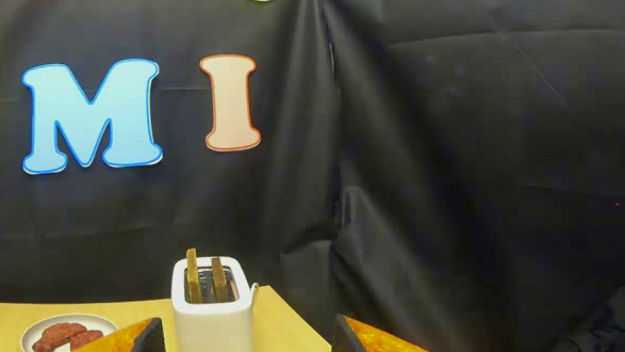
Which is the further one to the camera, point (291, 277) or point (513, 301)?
point (291, 277)

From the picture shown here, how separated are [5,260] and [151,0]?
36.71 inches

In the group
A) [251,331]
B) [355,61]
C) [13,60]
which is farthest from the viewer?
[355,61]

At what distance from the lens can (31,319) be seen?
0.484m

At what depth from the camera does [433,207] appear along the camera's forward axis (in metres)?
0.815

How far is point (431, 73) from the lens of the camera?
31.62 inches

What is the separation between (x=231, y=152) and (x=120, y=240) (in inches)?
16.51

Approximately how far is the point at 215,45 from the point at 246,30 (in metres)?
0.128

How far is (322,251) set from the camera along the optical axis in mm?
1042

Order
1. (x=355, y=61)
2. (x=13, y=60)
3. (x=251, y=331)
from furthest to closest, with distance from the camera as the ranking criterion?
(x=355, y=61) > (x=13, y=60) > (x=251, y=331)

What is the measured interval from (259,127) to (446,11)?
0.663 m

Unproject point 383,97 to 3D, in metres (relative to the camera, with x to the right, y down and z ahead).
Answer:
(0.206, -0.245, 0.927)

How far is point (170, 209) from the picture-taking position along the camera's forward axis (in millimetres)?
863

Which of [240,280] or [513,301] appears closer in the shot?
[240,280]

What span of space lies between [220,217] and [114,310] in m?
0.430

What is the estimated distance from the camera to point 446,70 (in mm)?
770

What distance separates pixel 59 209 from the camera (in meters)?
0.684

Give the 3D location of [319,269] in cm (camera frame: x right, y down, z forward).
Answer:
(3.0, 32.3, 102.3)

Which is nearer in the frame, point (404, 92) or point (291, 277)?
point (404, 92)

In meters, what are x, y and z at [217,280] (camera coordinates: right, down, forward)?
(-0.139, 0.180, 0.485)

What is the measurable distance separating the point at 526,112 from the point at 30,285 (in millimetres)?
1284

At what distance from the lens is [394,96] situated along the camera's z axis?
898 millimetres

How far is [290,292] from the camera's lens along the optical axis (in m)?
1.017
